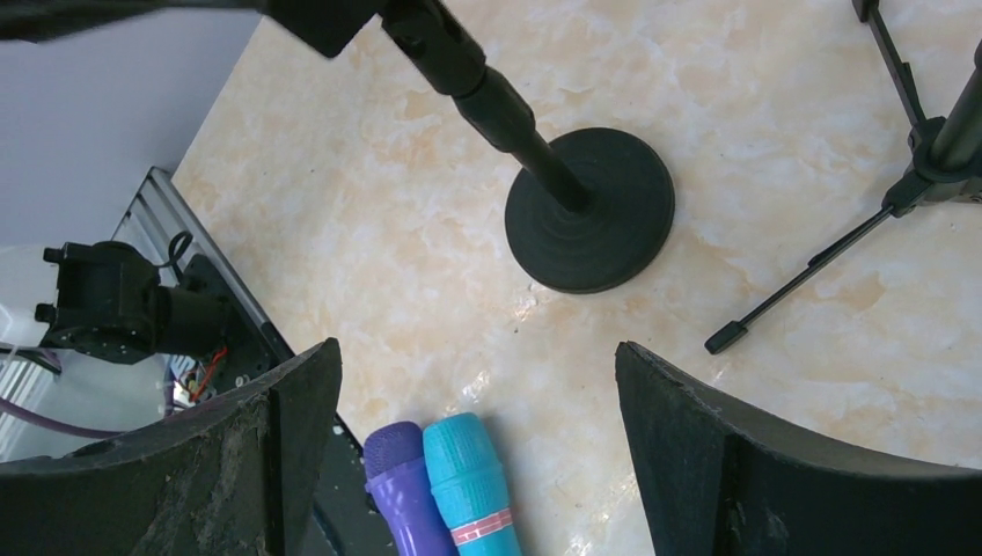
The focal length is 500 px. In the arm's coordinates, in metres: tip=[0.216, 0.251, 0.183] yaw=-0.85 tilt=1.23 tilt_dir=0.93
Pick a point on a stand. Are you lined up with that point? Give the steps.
Stand: pixel (943, 178)
Spot straight below the gripper: (631, 393)
Gap right in the image ≈ 0.147 m
Gap up in the image ≈ 0.075 m
Image right, in the arm's axes = (cos(yaw), sin(yaw)) = (cos(-0.85), sin(-0.85)) = (0.660, -0.751)
Image up, in the arm's axes = (-sin(yaw), cos(yaw)) = (0.751, 0.660)
Move = gap right · image right + gap up · image up = 0.147 · (0.660, -0.751) + 0.075 · (0.751, 0.660) = (0.153, -0.061) m
Target = tip + move = (0.216, 0.251) + (0.153, -0.061) = (0.369, 0.190) m
Length of the move = √(0.153² + (-0.061)²) = 0.165 m
Lined up (within 0.02 m)? 0.165 ≥ 0.02, so no
